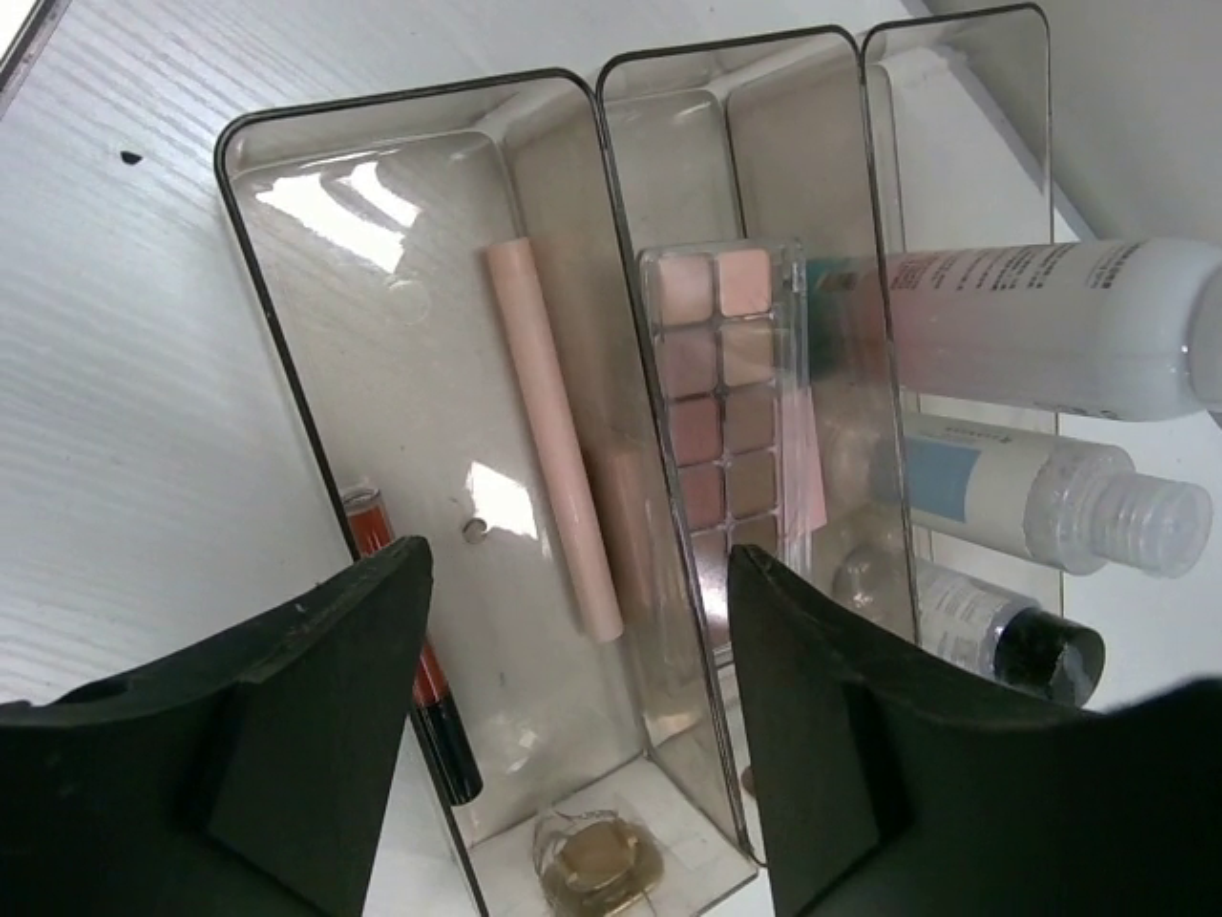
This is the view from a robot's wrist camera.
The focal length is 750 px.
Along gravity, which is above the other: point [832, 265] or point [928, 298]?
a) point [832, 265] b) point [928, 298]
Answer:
b)
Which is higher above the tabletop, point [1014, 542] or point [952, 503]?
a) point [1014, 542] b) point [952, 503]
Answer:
a)
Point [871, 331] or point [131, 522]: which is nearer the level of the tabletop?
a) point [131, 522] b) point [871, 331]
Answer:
a)
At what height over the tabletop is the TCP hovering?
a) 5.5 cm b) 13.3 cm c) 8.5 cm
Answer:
c)
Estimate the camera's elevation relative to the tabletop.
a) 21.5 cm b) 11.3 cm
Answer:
a)
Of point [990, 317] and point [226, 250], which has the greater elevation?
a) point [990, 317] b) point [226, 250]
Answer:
a)
